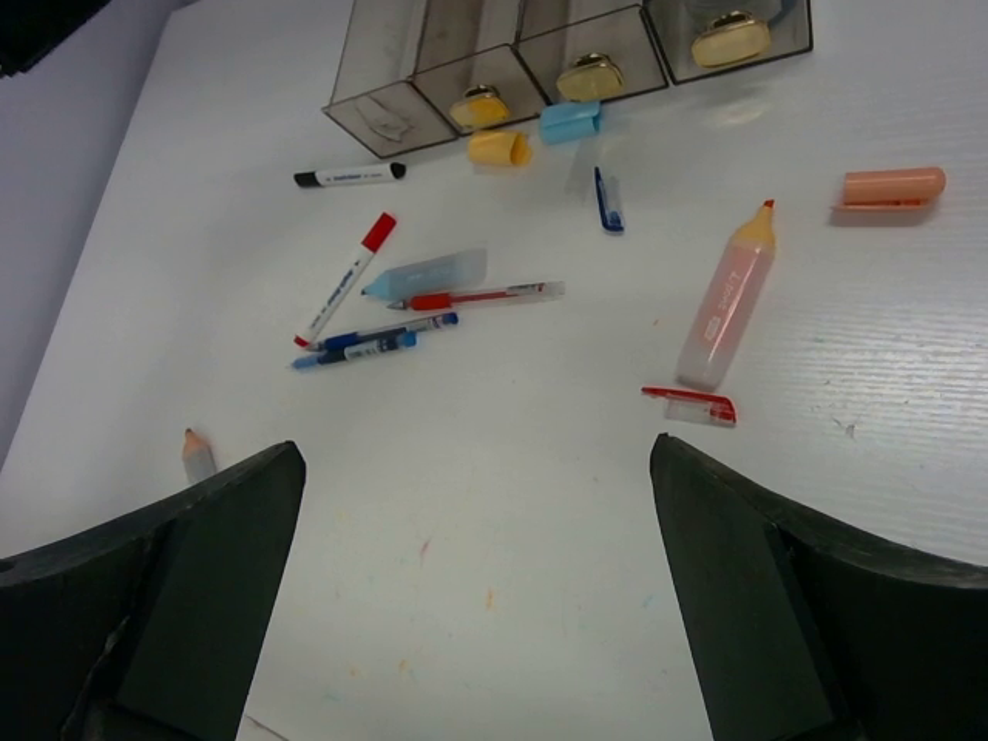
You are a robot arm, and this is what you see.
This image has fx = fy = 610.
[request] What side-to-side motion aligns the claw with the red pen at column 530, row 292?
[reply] 0.027 metres to the right.
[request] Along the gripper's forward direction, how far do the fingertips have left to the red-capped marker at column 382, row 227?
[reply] Approx. 0.300 metres.
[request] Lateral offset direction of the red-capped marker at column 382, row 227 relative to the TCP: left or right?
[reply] That's left.
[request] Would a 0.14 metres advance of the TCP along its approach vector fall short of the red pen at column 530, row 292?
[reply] Yes
